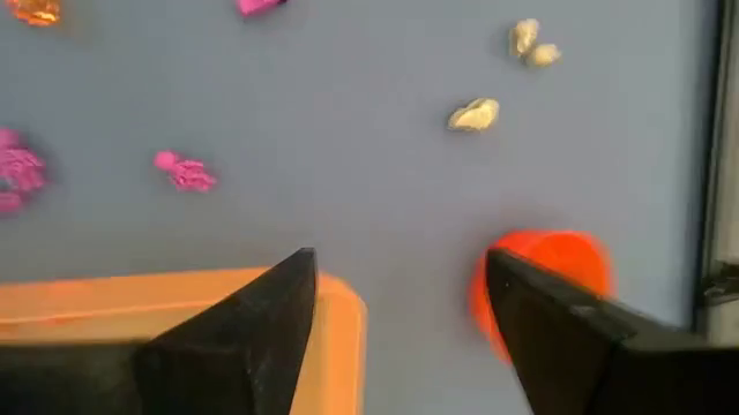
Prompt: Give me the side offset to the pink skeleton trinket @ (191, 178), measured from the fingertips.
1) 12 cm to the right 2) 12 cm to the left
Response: 2)

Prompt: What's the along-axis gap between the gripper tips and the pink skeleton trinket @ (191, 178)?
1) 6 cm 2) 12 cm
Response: 2)

